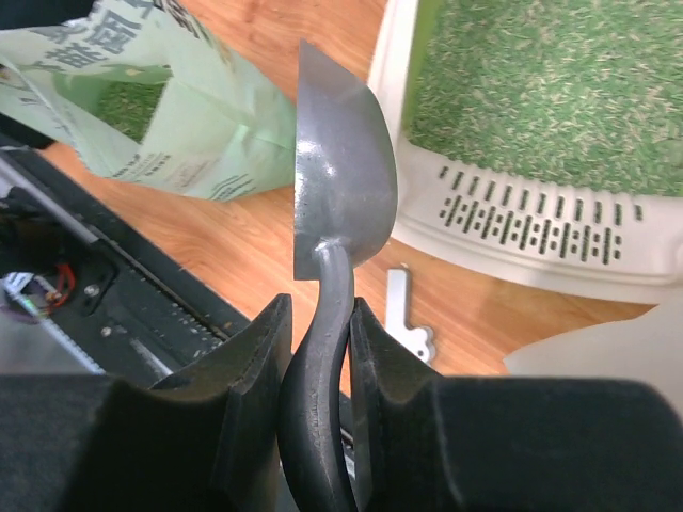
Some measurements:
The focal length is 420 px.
Q: Camera distance of the spot at <117, 152> in mm? Number only.
A: 255
Q: Camera distance of the spot at <120, 354> in mm? Number only.
A: 474
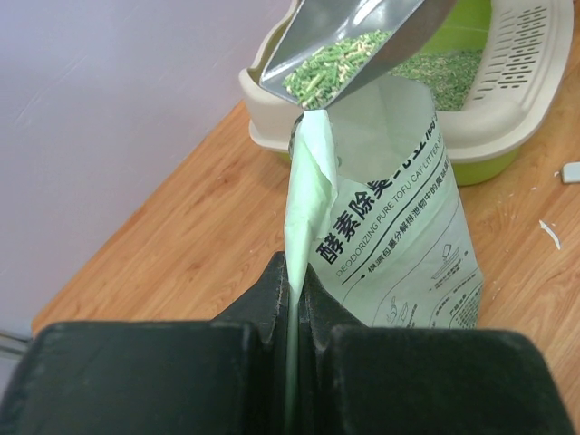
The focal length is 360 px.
Q: Camera distance of the spot at <199, 300> in mm? Number only.
A: 489
Q: Camera distance of the spot at <252, 151> in mm? Number only.
A: 618
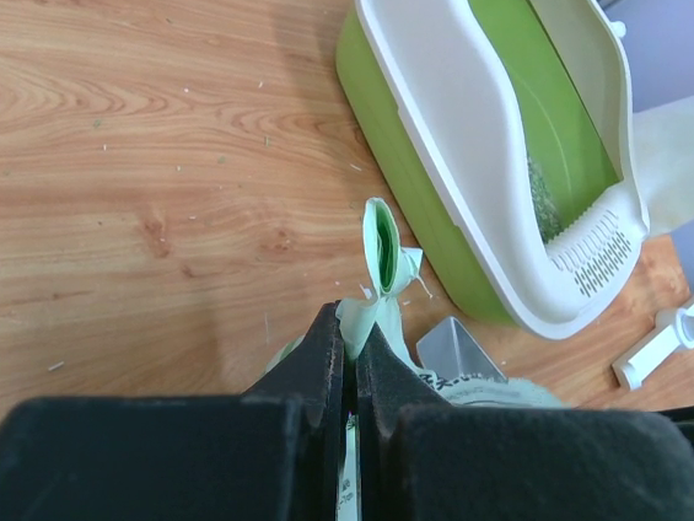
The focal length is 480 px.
Q: Camera distance of the spot at <620, 195> in mm? Number only.
A: 496
Q: Camera distance of the spot at <106, 16> in mm? Number only.
A: 337
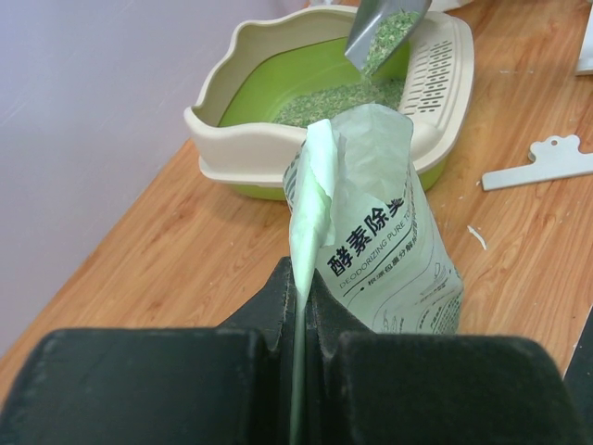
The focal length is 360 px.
Q: Camera distance of the spot at <548, 240> in mm? Number only.
A: 352
Q: Camera distance of the spot at <398, 180> in mm? Number only.
A: 183
